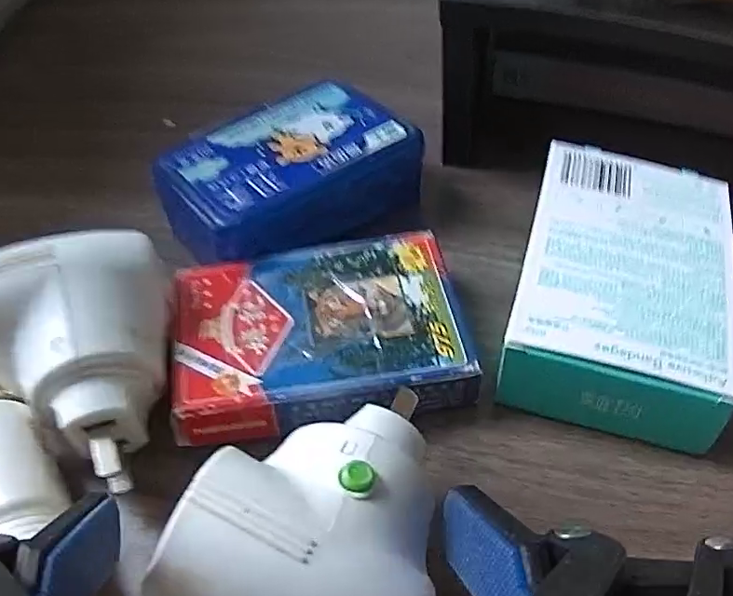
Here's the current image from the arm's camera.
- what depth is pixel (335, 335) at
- about 19.8 cm
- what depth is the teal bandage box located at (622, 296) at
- about 18.9 cm
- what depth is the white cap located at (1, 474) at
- about 15.4 cm
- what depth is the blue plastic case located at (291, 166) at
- about 23.2 cm
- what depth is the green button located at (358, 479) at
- about 13.6 cm
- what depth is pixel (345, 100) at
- about 25.9 cm
